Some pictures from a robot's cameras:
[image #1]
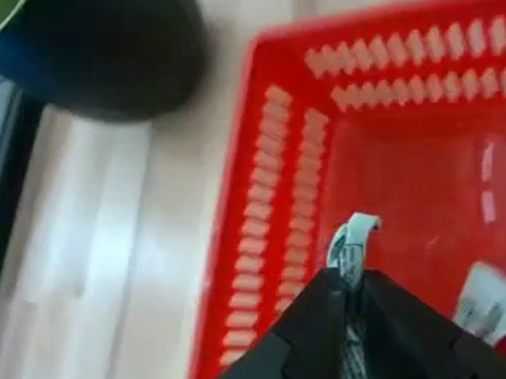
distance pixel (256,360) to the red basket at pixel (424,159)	15.0 cm
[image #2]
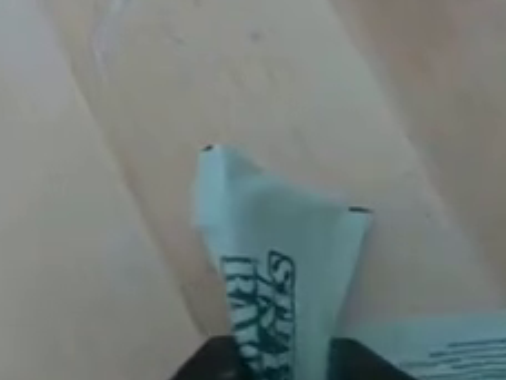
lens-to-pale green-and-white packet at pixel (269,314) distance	10.4 cm
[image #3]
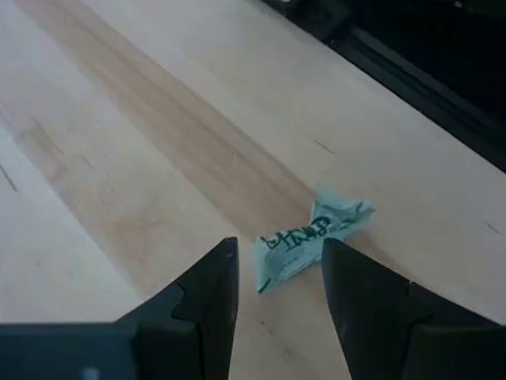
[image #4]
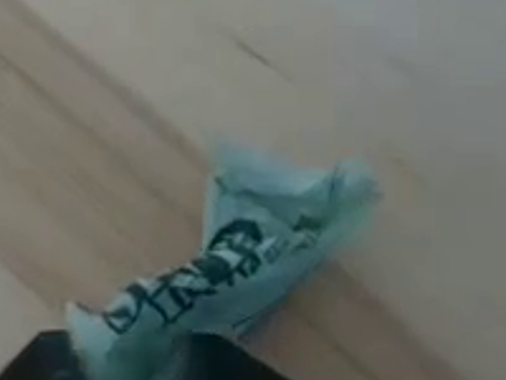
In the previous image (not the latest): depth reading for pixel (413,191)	14.0 cm
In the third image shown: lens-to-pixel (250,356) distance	11.8 cm
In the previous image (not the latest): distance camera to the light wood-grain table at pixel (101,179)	14.4 cm
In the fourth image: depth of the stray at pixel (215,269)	10.6 cm
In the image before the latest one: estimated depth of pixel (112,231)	13.6 cm
